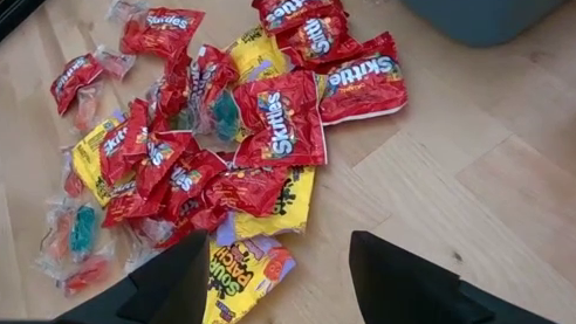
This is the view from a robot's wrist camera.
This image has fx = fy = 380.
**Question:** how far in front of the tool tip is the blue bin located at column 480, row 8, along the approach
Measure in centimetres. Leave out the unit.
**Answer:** 16.4

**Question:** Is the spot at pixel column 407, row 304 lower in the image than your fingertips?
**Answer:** Yes

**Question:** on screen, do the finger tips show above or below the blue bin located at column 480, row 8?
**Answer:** Below

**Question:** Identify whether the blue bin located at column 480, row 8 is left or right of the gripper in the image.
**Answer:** right

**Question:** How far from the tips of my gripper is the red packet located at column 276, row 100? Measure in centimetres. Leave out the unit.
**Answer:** 21.8

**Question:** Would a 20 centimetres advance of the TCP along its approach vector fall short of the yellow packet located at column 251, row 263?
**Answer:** No

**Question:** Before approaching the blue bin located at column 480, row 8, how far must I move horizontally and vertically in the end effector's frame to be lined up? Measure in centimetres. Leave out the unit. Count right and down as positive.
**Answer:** (13.6, -7.2)

